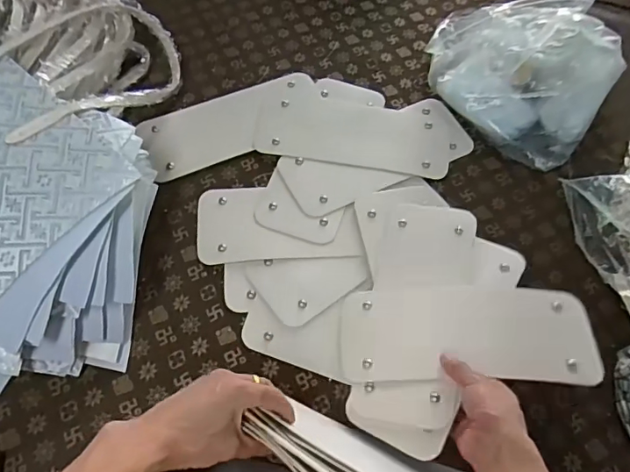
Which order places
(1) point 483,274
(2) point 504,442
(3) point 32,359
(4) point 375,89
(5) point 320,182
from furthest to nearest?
(4) point 375,89
(5) point 320,182
(1) point 483,274
(3) point 32,359
(2) point 504,442

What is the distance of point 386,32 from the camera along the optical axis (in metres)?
0.882

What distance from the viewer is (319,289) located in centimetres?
66.5

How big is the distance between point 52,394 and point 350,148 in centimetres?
52.1

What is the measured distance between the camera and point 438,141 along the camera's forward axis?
77.3cm

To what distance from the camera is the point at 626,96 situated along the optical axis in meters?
0.796

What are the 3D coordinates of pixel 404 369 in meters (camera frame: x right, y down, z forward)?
(0.106, 0.157, 0.590)

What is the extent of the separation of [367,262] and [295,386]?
0.187 meters

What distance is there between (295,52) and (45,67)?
38.8 cm

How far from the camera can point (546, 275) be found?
0.694 meters

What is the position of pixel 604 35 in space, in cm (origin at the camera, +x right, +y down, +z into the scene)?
(44.1, -30.6, 76.5)

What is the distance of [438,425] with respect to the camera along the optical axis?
1.788 ft

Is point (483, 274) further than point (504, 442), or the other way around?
point (483, 274)

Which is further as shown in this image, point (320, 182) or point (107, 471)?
point (320, 182)

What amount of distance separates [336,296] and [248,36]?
497 mm

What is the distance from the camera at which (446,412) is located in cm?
54.8

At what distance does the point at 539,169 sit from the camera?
76.6cm

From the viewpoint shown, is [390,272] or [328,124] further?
[328,124]

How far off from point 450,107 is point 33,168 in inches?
23.69

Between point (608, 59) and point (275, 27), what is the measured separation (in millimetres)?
540

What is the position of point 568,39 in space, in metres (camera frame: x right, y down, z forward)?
(0.374, -0.289, 0.740)

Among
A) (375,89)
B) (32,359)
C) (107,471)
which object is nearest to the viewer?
(107,471)

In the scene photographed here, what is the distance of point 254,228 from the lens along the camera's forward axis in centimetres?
70.4
